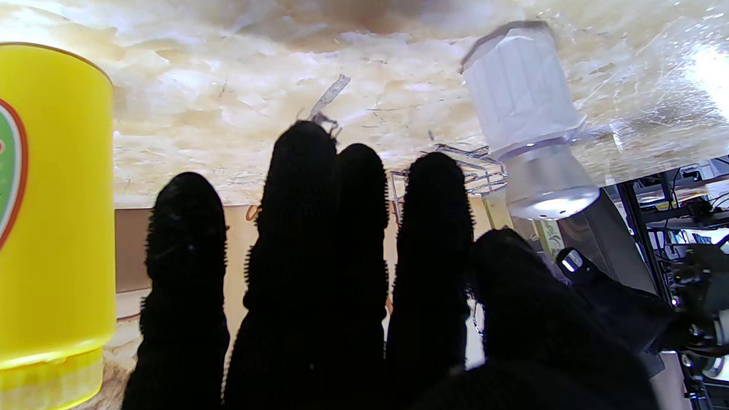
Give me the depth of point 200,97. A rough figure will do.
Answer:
17 cm, roughly.
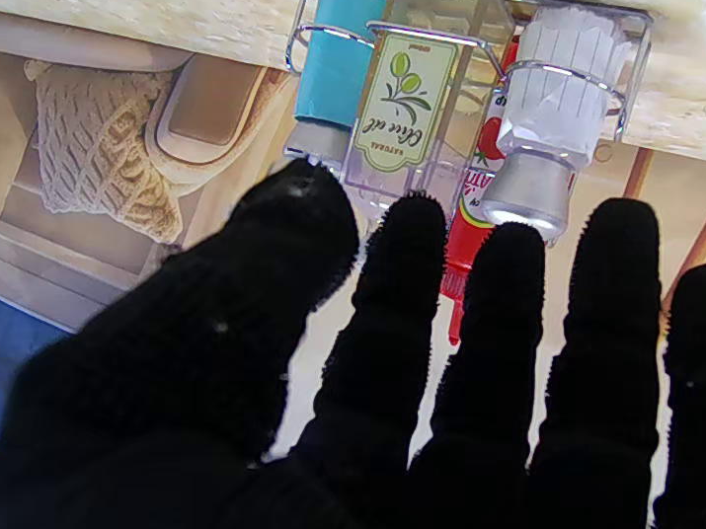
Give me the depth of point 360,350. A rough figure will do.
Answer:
12 cm, roughly.
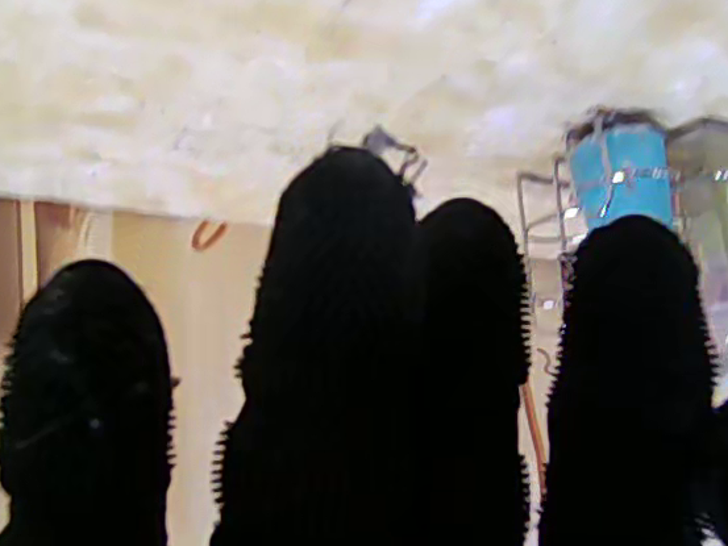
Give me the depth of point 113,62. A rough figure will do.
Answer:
29 cm, roughly.
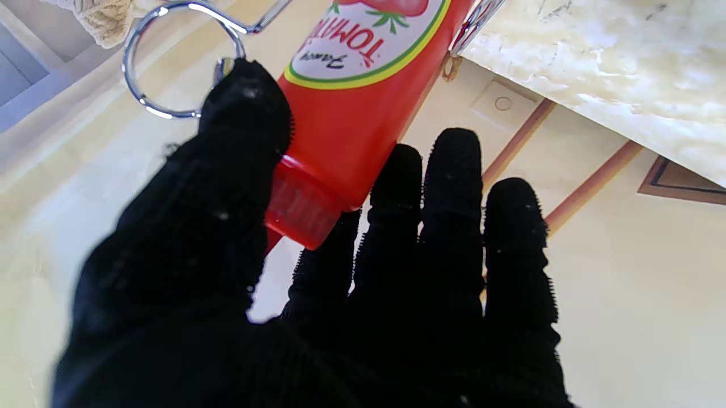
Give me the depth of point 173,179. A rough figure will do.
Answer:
6 cm, roughly.
